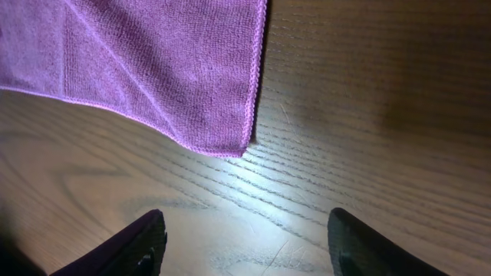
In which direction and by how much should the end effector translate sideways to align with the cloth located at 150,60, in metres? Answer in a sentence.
Compared with the fingertips, the cloth located at 150,60 sits off to the side by 0.060 metres to the left.
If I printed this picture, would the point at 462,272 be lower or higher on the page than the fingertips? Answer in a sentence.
The point at 462,272 is lower in the picture.
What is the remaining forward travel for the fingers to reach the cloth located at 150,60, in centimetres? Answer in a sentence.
Looking down the gripper's axis, the fingertips are behind the cloth located at 150,60 by 9.3 centimetres.
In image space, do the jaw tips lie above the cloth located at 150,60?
No.
